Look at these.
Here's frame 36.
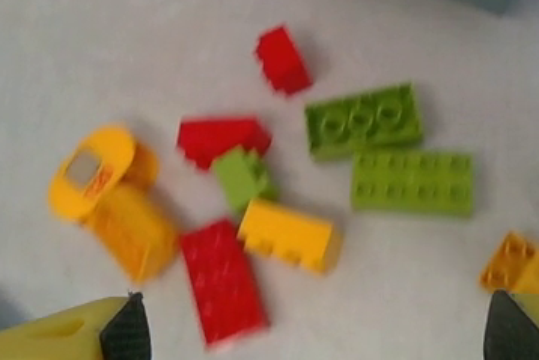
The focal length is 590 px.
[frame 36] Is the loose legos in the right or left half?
Right
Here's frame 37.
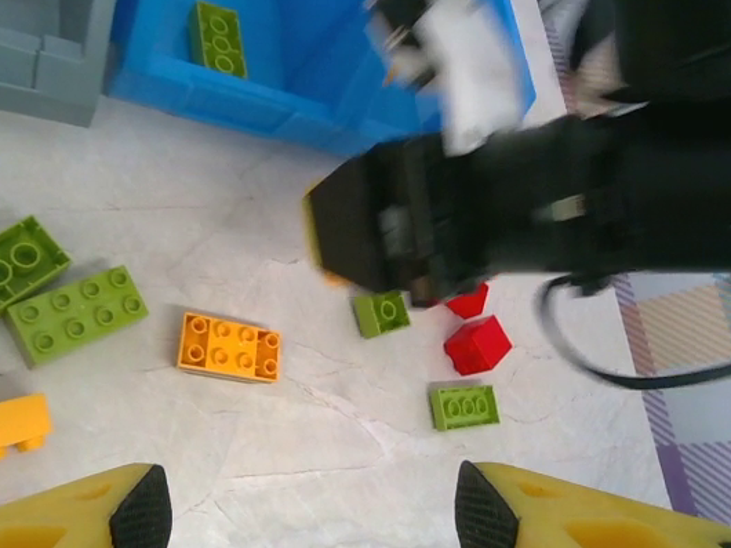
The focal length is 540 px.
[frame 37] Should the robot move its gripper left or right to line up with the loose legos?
Left
